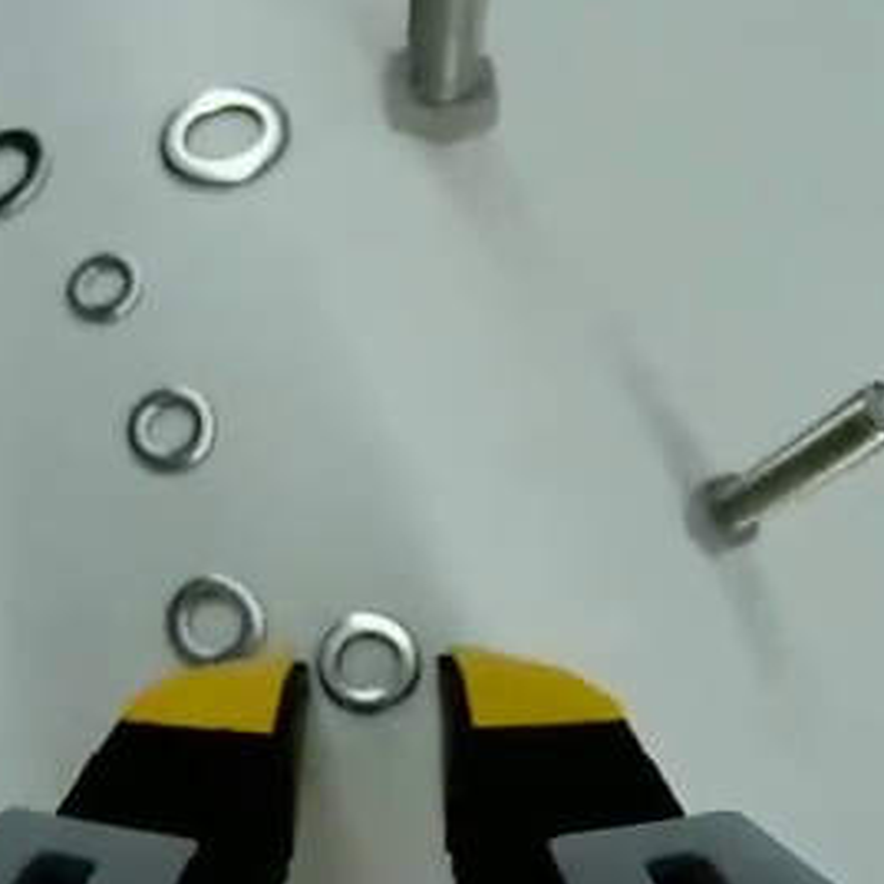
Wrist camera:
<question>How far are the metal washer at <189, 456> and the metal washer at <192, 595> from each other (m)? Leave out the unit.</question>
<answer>0.029</answer>
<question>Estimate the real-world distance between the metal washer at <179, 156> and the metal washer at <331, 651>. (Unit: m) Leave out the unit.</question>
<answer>0.129</answer>
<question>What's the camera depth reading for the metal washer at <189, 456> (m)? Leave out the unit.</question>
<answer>0.142</answer>
